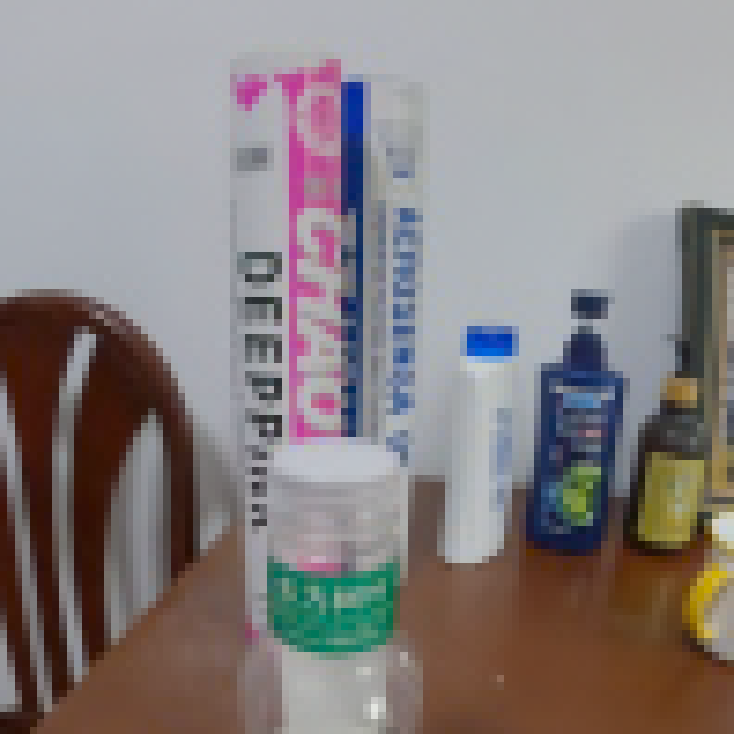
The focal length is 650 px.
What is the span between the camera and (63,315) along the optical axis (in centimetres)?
65.6

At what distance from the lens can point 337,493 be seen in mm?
167

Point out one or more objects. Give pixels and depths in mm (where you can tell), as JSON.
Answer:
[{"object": "dark brown chair", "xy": [40, 463], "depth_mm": 674}, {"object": "clear water bottle", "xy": [337, 663]}, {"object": "tall white box", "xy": [263, 278], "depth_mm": 356}]

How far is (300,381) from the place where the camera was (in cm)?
36.7

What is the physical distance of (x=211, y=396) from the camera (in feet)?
2.599

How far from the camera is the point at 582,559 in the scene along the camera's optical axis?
0.549 m

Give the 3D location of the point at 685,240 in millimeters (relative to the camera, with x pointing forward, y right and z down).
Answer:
(614, 331, -147)

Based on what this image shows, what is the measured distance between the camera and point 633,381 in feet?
2.263

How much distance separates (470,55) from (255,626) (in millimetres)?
624

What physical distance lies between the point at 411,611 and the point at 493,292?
14.98 inches

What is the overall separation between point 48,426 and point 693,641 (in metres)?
0.679

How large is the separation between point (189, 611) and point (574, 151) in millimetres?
600

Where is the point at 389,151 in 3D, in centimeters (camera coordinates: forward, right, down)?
(42.4, 1.6, -14.8)

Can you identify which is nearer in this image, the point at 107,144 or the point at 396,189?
the point at 396,189

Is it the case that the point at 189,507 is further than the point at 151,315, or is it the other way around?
the point at 151,315

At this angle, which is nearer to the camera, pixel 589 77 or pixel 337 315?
pixel 337 315

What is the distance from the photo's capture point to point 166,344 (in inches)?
31.27

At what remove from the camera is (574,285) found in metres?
0.689
